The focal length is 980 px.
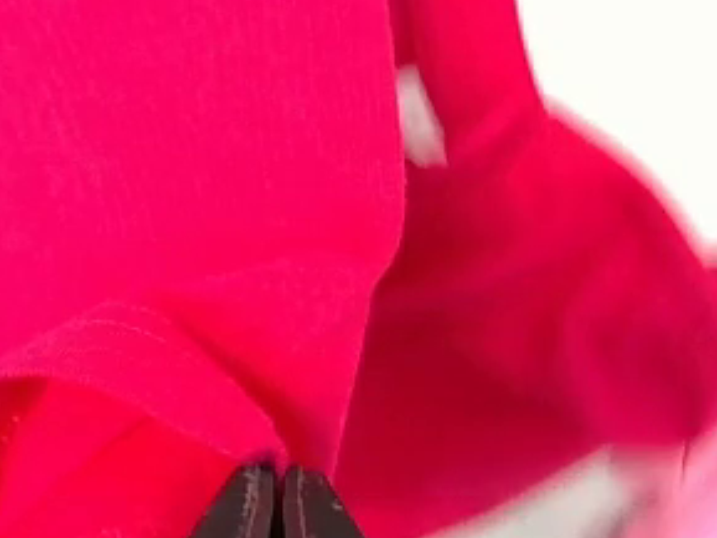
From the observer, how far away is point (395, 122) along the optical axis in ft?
0.708

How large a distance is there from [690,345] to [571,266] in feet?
0.113

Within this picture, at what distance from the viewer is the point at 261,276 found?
8.24 inches

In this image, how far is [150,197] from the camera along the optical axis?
0.220 metres

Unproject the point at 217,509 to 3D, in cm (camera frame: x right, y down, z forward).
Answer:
(-1.8, 3.0, 12.0)

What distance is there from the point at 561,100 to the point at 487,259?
4.6 centimetres

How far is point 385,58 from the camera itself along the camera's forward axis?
0.217m

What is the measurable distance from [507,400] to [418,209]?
0.165 feet

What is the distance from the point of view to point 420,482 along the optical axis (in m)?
0.232

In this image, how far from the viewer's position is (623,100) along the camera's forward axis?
25.1cm

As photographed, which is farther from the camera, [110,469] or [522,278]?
[522,278]

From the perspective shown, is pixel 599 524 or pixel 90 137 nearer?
pixel 90 137

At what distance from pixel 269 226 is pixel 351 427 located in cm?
5.2

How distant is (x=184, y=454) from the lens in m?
0.203

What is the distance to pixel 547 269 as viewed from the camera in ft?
0.779

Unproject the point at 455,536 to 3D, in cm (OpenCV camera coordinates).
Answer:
(2.5, 6.9, 25.1)

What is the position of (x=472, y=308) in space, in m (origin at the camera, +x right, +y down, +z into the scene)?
(0.027, 0.010, 0.236)

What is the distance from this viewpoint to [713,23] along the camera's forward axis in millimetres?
253

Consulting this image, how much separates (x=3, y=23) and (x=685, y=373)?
17.9 cm

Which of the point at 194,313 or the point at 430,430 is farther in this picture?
the point at 430,430

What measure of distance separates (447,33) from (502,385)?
0.085m
